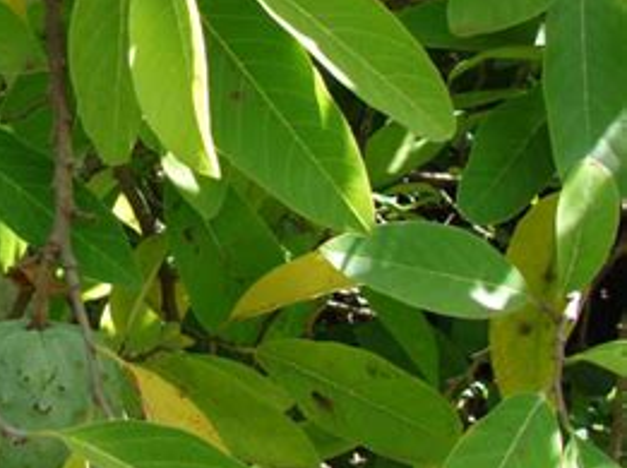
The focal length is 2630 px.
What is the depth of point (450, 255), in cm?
133.2
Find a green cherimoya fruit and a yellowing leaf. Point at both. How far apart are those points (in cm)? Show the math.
Green cherimoya fruit: at (30, 399), depth ≈ 125.9 cm
Yellowing leaf: at (534, 320), depth ≈ 144.9 cm
Offset in the image plane ≈ 27.7 cm
Depth offset = 144.9 - 125.9 = 19.0 cm
Total distance = √(offset in the image plane² + depth offset²) = √(27.7² + 19.0²) = 33.6 cm
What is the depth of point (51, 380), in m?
1.260
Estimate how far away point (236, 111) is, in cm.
129.7
